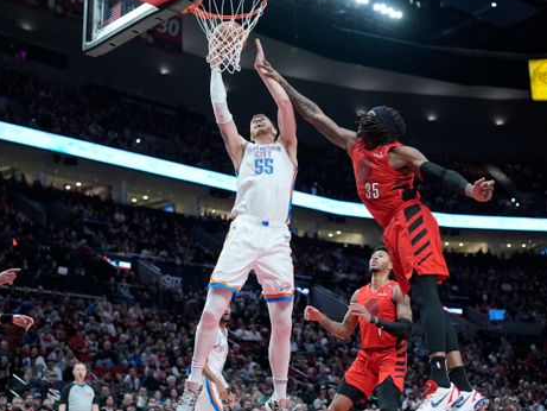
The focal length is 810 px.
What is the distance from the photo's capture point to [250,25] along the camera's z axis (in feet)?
26.4

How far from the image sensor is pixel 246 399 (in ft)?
53.0

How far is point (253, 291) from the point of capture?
28267mm

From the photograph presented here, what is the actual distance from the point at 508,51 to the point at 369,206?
106ft

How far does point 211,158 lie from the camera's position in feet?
116

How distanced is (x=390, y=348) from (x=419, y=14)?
2951 cm

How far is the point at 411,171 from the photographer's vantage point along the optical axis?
6012mm

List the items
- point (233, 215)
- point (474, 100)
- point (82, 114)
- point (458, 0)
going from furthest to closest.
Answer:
point (474, 100) → point (82, 114) → point (458, 0) → point (233, 215)

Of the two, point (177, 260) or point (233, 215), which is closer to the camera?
point (233, 215)

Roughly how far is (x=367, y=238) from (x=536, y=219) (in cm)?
887

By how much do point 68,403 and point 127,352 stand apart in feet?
26.5

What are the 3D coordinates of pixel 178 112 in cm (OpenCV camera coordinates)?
(-431, -423, 3673)

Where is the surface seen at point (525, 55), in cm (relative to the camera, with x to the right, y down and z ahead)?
(1118, -667, 3584)

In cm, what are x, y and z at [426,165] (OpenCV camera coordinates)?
(108, -28, 569)

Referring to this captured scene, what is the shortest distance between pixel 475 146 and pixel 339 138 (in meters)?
37.3

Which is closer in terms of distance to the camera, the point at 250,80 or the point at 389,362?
the point at 389,362

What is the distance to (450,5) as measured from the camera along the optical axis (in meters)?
27.8

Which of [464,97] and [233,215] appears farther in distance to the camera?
[464,97]

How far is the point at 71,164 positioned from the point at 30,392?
18868mm

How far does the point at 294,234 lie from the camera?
3709 cm

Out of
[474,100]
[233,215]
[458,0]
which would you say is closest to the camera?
[233,215]

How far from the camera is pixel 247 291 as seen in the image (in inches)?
1106

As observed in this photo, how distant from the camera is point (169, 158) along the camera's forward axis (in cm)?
3290
